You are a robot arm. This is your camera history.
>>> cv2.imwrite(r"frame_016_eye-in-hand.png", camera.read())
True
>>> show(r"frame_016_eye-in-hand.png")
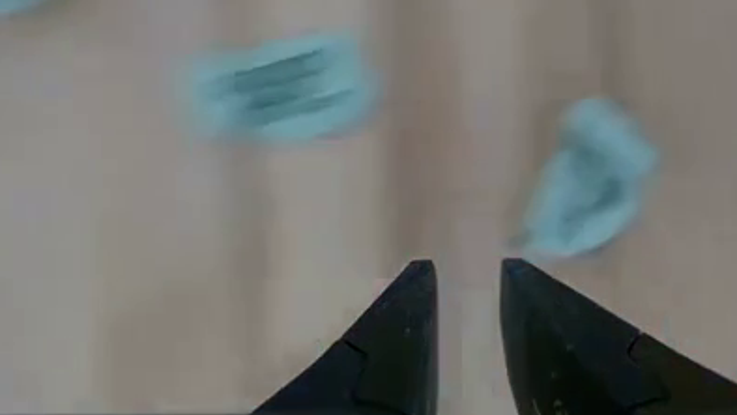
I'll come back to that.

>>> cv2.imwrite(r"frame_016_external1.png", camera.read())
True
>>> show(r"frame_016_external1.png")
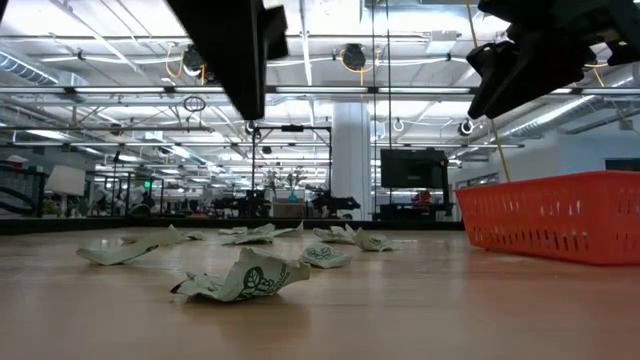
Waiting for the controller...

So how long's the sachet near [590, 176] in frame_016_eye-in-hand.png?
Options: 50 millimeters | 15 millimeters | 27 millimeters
50 millimeters
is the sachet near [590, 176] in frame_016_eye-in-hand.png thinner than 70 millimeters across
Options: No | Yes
Yes
